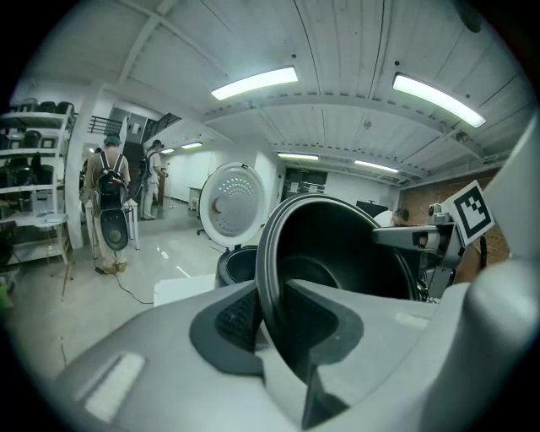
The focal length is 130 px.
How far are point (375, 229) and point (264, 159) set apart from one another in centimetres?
401.7

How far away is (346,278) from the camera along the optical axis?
158 millimetres

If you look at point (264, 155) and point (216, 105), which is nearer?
point (216, 105)

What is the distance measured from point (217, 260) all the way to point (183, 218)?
2258mm

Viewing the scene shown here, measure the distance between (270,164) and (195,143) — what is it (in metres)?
2.677

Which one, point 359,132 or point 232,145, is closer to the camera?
point 359,132

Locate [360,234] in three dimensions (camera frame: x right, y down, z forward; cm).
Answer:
(12.8, 2.3, 15.9)

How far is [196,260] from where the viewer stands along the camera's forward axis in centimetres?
176.6

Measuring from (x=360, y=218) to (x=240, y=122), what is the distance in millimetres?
3557

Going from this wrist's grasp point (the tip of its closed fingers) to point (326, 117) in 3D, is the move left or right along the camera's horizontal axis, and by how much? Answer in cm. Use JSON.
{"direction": "right", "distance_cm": 106.2}

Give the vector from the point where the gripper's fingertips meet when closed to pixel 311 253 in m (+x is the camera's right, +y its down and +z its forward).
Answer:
(0.049, -0.004, 0.059)

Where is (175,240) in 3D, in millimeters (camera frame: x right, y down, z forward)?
(-1894, 436, 2166)

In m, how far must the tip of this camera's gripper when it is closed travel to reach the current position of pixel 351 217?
0.125

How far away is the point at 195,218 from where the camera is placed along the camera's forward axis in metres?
3.510

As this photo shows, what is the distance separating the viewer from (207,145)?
403.8cm

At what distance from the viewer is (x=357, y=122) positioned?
1785 millimetres

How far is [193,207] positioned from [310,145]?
4143 millimetres

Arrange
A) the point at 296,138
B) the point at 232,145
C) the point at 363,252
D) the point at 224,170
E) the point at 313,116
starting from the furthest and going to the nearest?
the point at 232,145, the point at 296,138, the point at 313,116, the point at 224,170, the point at 363,252

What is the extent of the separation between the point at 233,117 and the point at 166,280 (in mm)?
3327

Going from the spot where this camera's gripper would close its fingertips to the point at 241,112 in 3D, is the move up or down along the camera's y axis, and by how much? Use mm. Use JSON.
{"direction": "up", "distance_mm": 2083}

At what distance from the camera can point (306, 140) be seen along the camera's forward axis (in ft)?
10.122

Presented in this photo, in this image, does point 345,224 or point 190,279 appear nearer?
point 345,224

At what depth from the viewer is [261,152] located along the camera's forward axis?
349.6 cm

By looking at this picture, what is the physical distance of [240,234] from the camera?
1.407 ft

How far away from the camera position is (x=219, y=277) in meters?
0.256

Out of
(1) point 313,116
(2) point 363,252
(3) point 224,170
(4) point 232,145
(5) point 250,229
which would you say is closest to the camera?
(2) point 363,252

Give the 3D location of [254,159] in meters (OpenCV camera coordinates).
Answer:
(-0.457, -1.662, 3.372)
